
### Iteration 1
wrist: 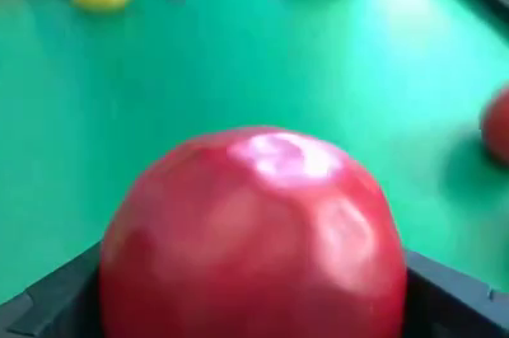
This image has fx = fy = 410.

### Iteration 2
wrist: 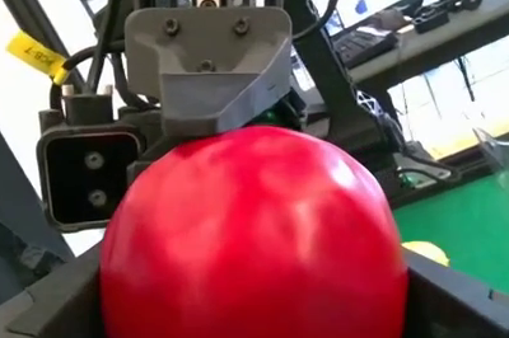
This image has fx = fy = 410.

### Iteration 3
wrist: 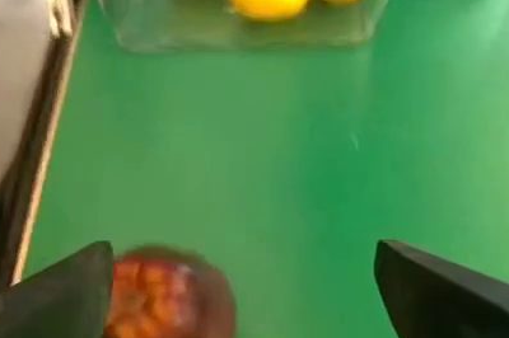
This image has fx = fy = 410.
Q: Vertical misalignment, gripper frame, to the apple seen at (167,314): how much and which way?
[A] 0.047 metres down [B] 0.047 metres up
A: A
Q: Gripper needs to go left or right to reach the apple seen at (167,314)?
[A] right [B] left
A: B
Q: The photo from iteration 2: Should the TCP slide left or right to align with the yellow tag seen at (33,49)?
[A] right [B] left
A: B
